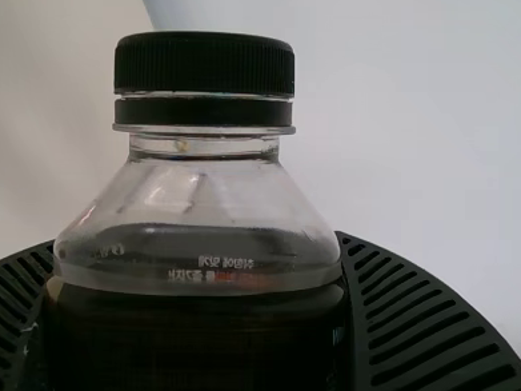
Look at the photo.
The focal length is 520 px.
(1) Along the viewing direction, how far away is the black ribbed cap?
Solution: 9.5 centimeters.
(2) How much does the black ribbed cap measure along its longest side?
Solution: 3.6 centimeters.
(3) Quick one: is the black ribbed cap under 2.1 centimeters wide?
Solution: Yes.
